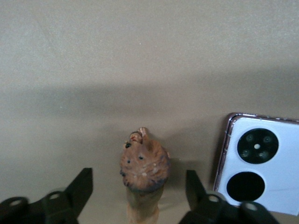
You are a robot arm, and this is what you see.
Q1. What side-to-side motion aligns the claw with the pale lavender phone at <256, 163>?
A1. Roughly 97 mm right.

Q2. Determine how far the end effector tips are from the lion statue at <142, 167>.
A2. Roughly 67 mm.

